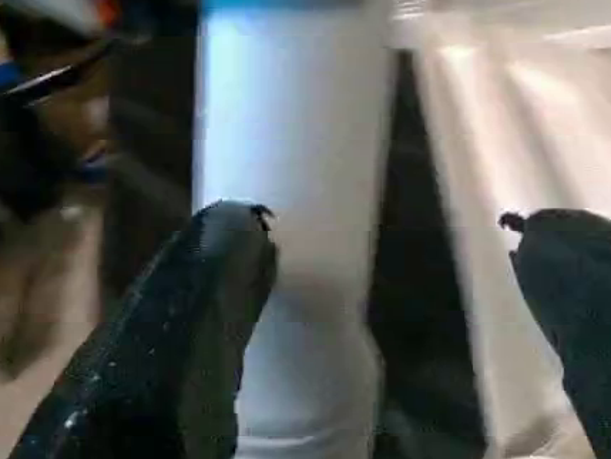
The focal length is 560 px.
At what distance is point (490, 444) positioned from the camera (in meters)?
0.25

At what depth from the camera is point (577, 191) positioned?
0.34 m

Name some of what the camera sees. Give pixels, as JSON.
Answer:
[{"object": "leg", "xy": [295, 158]}]

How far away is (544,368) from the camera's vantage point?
0.25 m

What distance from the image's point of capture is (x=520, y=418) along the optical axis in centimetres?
24.5

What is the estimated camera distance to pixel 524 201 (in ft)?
1.12
